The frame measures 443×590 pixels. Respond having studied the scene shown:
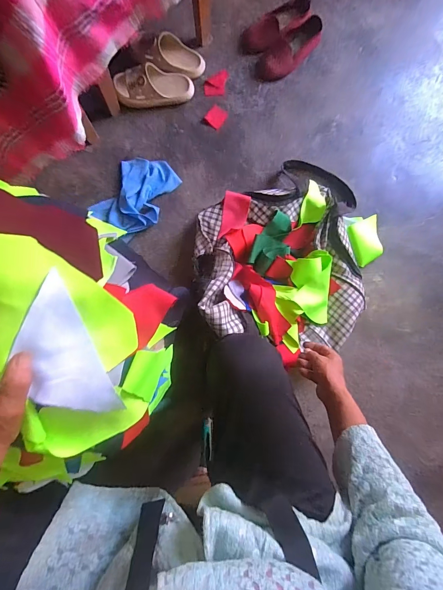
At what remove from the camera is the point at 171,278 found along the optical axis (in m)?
0.860

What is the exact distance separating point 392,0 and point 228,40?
561 mm

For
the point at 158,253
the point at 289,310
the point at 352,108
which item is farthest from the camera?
the point at 352,108

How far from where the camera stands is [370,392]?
82.9cm

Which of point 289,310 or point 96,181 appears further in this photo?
point 96,181

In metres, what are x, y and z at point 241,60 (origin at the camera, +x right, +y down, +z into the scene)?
(0.059, -0.690, 0.923)

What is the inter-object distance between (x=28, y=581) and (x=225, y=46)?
121.6 centimetres

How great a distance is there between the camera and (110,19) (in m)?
0.555

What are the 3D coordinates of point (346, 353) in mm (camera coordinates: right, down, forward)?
(337, 159, 847)

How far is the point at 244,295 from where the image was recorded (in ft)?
2.583

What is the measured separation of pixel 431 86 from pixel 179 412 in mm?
1226

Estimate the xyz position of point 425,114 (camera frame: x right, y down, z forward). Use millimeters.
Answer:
(619, -550, 953)

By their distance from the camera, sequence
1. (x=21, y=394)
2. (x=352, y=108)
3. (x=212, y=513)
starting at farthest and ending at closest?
(x=352, y=108) > (x=212, y=513) > (x=21, y=394)

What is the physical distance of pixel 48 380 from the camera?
1.034 ft

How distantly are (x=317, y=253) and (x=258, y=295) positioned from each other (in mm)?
191

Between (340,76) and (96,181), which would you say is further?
(340,76)

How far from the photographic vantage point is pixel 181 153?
88.8cm

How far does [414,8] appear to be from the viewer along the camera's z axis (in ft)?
3.316

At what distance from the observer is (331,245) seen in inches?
32.11

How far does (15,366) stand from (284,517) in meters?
0.320

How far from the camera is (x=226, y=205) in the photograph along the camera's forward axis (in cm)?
79.6

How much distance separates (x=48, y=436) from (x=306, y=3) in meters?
1.230

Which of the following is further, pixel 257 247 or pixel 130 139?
pixel 130 139
